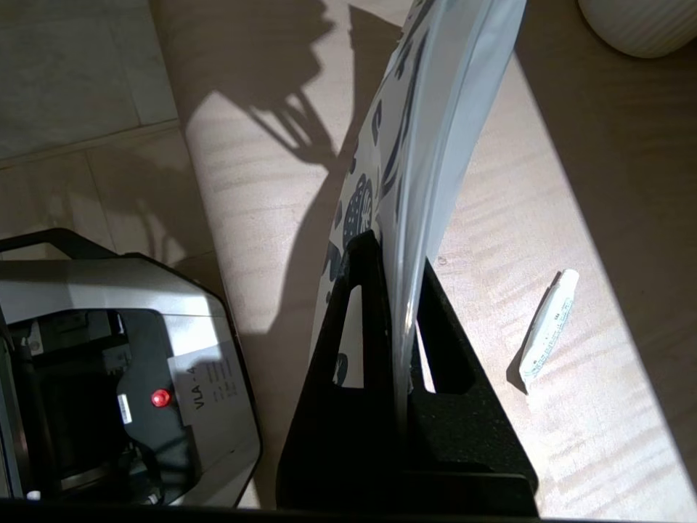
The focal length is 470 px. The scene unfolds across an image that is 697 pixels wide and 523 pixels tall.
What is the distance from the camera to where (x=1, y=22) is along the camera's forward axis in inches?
40.71

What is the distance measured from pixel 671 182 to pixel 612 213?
0.178ft

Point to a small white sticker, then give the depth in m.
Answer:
(125, 409), 0.672 m

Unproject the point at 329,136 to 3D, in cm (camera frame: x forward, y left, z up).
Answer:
(25.9, 1.0, 7.0)

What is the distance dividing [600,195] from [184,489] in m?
0.659

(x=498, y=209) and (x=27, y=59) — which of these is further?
(x=27, y=59)

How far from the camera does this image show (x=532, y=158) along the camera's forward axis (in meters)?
0.284

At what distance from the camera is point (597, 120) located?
0.989 ft

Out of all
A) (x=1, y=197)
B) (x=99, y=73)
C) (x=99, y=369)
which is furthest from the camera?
(x=99, y=73)

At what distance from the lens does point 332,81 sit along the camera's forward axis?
26.7 centimetres

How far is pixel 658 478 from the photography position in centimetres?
25.4

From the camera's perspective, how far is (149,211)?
1.005 meters

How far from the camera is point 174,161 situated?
104.4 centimetres

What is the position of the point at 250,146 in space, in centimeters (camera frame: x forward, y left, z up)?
(25.0, 5.3, 6.2)

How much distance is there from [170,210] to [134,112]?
249 millimetres

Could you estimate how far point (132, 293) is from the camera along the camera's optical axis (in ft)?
2.297

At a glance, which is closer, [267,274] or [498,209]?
[267,274]

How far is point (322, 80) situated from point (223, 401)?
1.849ft
